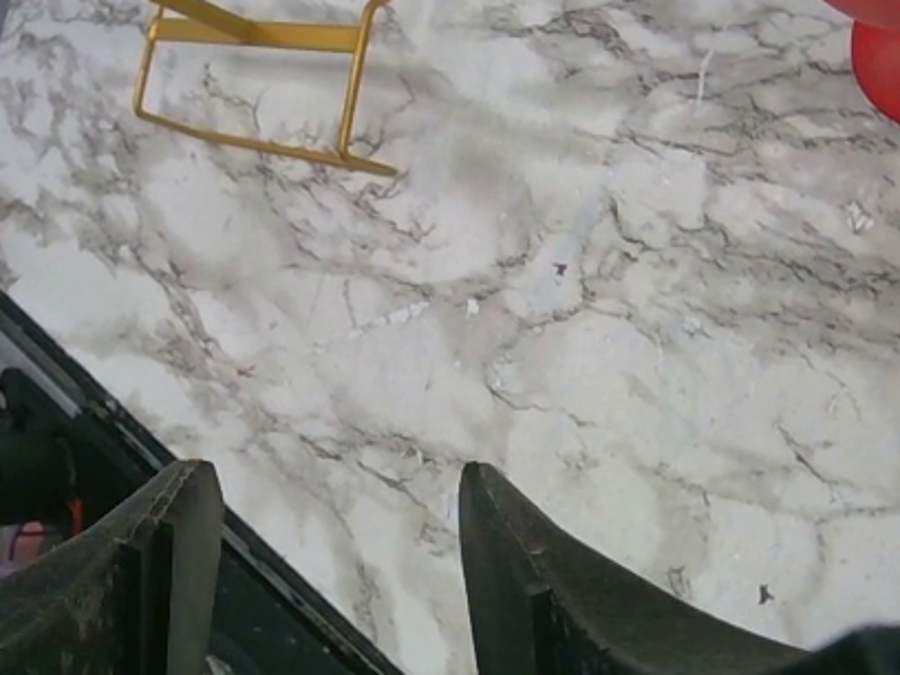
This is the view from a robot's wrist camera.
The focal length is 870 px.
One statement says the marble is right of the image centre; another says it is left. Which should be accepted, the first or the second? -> the first
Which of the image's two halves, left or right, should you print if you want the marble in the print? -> right
